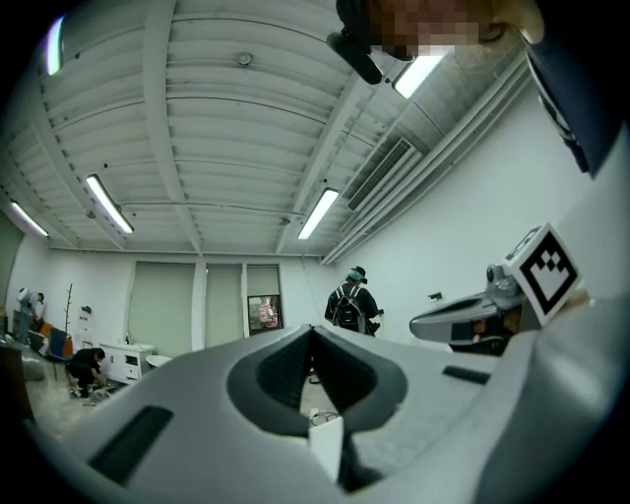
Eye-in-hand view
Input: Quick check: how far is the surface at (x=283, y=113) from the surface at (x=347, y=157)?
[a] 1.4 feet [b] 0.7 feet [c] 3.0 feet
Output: [c] 3.0 feet
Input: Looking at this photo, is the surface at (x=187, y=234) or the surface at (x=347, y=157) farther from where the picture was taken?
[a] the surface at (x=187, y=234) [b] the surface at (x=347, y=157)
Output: [a] the surface at (x=187, y=234)
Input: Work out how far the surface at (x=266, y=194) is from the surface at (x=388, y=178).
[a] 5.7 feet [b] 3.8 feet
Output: [a] 5.7 feet
